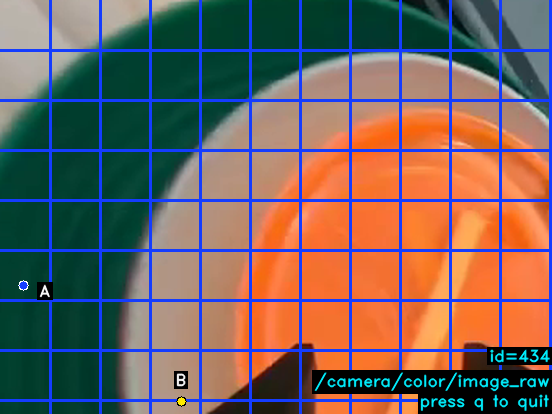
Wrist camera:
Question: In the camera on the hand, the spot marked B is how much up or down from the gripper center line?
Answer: Down: 3 cm

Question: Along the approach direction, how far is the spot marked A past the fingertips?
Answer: 4 cm

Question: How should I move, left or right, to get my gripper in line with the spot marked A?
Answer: Left

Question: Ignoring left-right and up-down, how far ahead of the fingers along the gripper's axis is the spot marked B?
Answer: 3 cm

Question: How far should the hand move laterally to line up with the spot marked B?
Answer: Left: 6 cm

